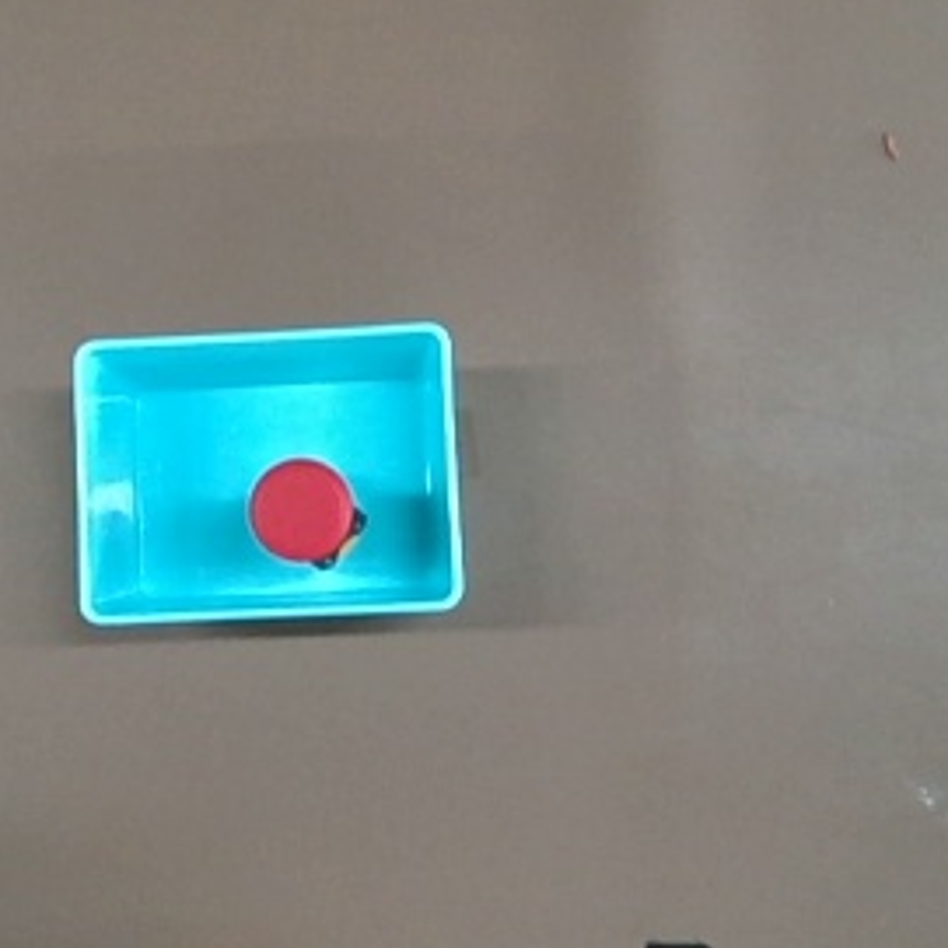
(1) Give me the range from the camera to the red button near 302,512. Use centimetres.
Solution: 50.1 cm
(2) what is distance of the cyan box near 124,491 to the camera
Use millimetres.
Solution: 571 mm
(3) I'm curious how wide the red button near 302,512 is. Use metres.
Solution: 0.040 m
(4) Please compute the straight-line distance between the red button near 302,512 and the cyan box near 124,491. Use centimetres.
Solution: 10.4 cm
